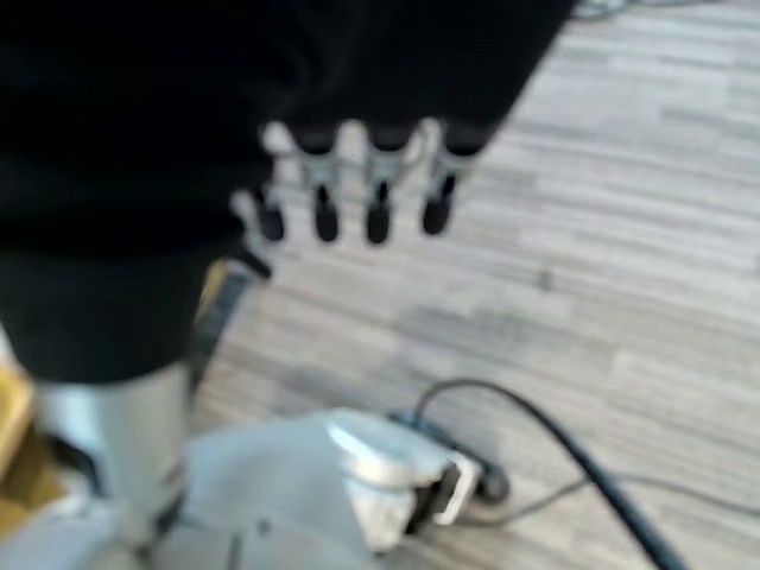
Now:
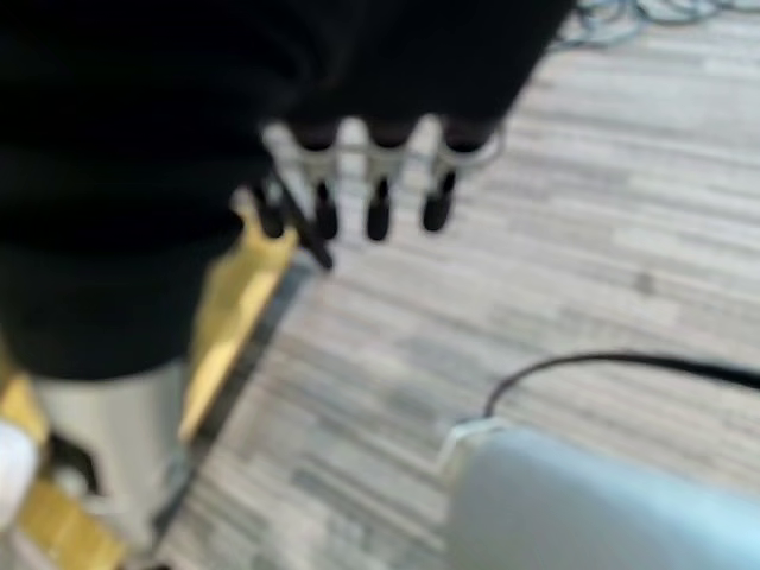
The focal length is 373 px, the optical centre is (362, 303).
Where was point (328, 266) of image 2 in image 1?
[267, 275]
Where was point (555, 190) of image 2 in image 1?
[471, 194]
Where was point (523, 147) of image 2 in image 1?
hidden
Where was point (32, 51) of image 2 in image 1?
on the gripper
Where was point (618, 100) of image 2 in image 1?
[529, 102]
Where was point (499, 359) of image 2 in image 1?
[422, 355]
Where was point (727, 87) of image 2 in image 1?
[629, 85]
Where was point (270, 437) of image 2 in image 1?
hidden
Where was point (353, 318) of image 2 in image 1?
[291, 325]
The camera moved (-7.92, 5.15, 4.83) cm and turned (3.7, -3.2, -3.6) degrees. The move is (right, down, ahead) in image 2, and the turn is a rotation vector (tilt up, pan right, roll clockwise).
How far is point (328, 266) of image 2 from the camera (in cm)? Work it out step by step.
In image 1: (267, 275)
Lens distortion: small
With the camera's turn undone = (267, 275) rotated by (-3.7, 3.2, 3.6) degrees = (290, 294)
Parallax in x = 290 − 328 = -38 px
Pixels from centre = 290 − 362 = -72 px
Depth = (focal length × move right − pixels from centre × move ahead) ÷ parallax = (373 × (-7.92) − (-72) × 4.83) ÷ (-38) = (-2954.16 − (-347.76)) ÷ (-38) = -2606.4 ÷ (-38) = 68.6 cm
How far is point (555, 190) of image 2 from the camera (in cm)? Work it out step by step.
In image 1: (471, 194)
Lens distortion: small
With the camera's turn undone = (471, 194) rotated by (-3.7, 3.2, 3.6) degrees = (498, 226)
Parallax in x = 498 − 555 = -57 px
Pixels from centre = 498 − 362 = 136 px
Depth = (focal length × move right − pixels from centre × move ahead) ÷ parallax = (373 × (-7.92) − 136 × 4.83) ÷ (-57) = (-2954.16 − 656.88) ÷ (-57) = -3611.04 ÷ (-57) = 63.4 cm
